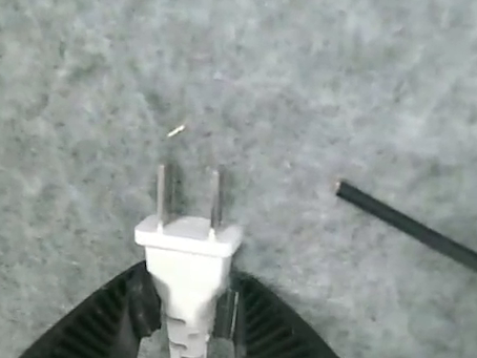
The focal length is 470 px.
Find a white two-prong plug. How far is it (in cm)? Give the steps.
Location: (186, 255)
Endpoints: (145, 254), (229, 277)
Size in pixels = sqrt((229 - 145)^2 + (277 - 254)^2) = 87 px
Actual size: about 2.1 cm
Depth = focal length * actual size / size in pixels = 470 * 2.1 / 87 = 11.3 cm
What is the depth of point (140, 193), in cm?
11.9
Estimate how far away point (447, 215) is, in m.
0.104
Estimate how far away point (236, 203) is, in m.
0.114
